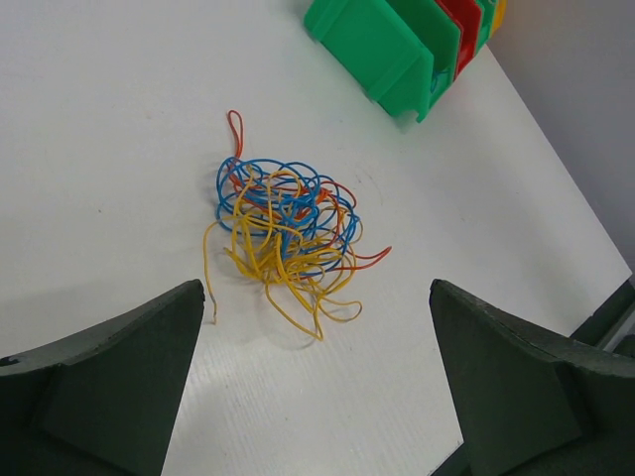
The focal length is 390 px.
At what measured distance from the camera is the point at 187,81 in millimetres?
304

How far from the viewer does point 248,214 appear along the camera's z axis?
260 mm

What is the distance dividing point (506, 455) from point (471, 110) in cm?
56.4

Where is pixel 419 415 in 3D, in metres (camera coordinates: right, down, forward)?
(0.074, 0.127, 0.288)

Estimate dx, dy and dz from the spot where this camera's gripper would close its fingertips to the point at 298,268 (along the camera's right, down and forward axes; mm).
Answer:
(-13, -1, 113)

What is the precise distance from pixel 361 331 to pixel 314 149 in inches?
6.50

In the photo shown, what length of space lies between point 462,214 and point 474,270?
0.223ft

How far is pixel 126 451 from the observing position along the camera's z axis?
0.090 meters

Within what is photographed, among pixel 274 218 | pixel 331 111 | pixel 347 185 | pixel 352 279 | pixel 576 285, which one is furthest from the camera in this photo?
pixel 576 285

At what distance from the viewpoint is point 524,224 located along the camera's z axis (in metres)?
0.502

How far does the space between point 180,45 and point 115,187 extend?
0.151m

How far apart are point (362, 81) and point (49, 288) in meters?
0.357

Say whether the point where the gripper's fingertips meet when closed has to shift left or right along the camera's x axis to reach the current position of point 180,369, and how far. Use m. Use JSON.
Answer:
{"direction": "left", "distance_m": 0.043}

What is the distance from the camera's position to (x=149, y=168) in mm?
256

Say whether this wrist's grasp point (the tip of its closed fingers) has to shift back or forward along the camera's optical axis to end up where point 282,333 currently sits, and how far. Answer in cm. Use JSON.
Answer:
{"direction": "forward", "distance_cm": 10.7}

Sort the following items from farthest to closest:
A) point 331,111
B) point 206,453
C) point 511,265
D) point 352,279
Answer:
point 511,265 → point 331,111 → point 352,279 → point 206,453

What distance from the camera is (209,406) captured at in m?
0.215

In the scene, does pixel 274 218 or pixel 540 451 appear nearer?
pixel 540 451

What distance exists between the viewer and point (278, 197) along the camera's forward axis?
0.279 meters

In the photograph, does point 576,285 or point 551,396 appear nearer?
point 551,396

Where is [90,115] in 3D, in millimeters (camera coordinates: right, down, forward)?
(-148, -83, 250)

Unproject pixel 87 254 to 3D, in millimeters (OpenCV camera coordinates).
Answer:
(-129, 6, 214)

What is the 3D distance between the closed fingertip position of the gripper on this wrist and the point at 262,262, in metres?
0.114

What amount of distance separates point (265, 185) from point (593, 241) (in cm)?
56.5

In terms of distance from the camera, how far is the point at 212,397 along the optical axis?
217 millimetres

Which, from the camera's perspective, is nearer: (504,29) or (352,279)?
(352,279)

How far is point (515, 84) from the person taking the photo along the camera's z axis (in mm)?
749
